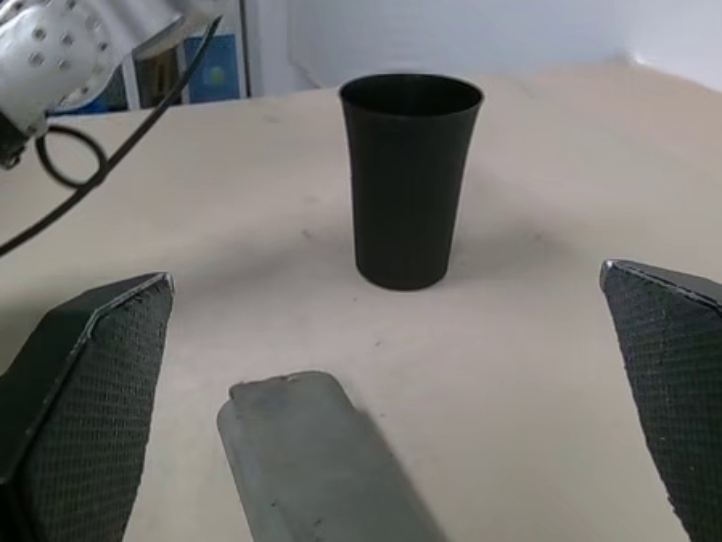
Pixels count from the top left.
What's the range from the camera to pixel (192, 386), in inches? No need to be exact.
12 in, roughly.
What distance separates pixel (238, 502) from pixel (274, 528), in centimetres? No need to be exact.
Approximately 4 cm.
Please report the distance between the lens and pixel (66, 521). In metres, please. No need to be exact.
Close to 0.07 m.
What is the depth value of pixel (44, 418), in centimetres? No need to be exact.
Close to 6 cm.
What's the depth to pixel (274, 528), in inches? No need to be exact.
Roughly 9 in from the viewpoint.
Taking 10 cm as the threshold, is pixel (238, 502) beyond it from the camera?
Yes.
